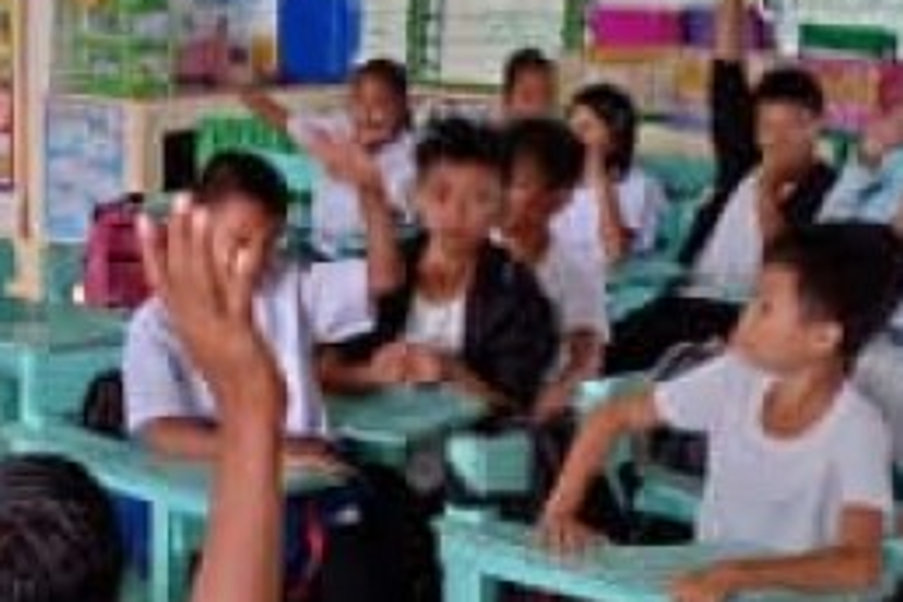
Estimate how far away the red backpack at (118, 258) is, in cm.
498.4
